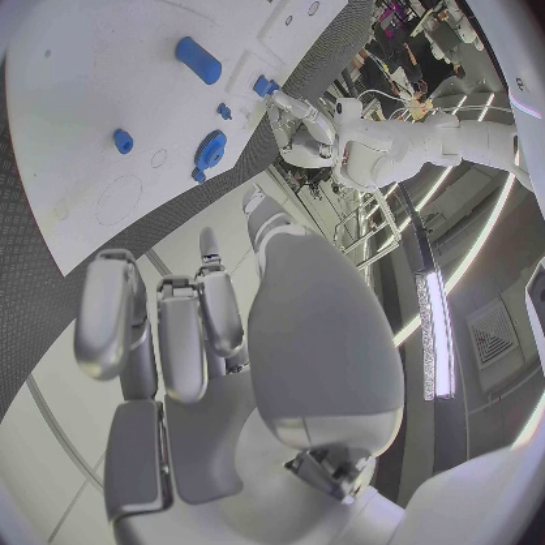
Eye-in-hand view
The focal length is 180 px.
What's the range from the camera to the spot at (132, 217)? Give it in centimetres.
19.4 cm.

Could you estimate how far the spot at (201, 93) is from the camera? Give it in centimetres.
The camera is 14.7 cm from the spot at (201, 93).

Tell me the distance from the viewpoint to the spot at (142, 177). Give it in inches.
The depth is 6.5 in.

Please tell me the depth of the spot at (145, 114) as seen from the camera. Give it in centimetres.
Somewhere near 10.6 cm.

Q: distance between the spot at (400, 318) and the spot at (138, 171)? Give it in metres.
That's roughly 2.856 m.

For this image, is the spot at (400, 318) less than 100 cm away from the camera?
no

